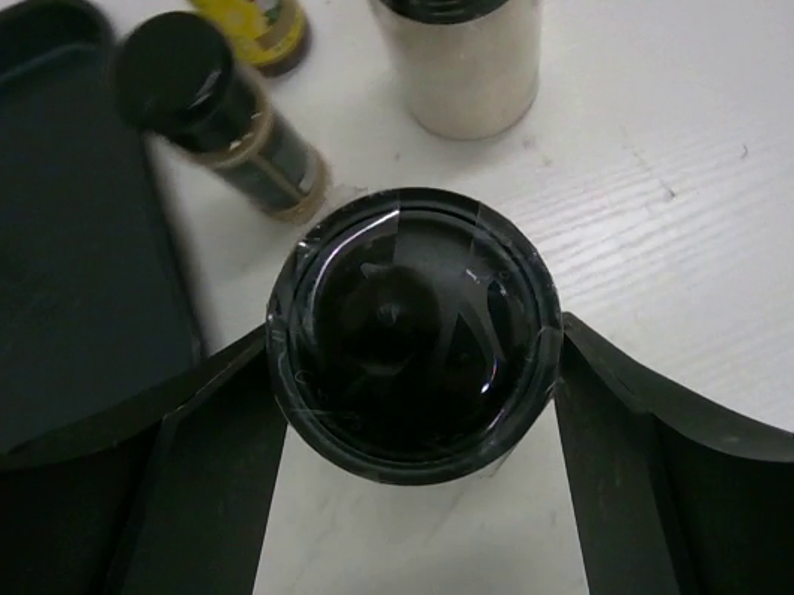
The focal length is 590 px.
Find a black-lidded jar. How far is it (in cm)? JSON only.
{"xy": [405, 310], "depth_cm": 11.9}
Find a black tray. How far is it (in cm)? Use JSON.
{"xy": [36, 233], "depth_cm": 28.9}
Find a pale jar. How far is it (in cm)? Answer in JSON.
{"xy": [468, 60], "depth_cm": 20.9}
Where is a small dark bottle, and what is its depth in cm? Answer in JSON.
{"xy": [223, 114], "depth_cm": 18.6}
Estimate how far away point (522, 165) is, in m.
0.267
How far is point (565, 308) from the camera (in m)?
0.250
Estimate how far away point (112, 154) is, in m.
0.295
